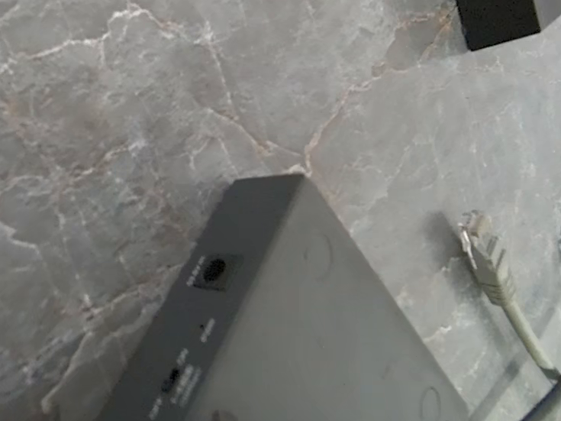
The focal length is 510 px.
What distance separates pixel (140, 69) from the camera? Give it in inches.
4.9 in.
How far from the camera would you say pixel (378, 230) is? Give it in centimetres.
20.6 cm.
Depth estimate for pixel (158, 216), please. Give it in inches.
5.0 in.
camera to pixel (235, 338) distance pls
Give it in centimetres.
10.5 cm.
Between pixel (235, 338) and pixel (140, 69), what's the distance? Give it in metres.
0.064 m.
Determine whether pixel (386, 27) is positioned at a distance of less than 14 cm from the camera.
No.
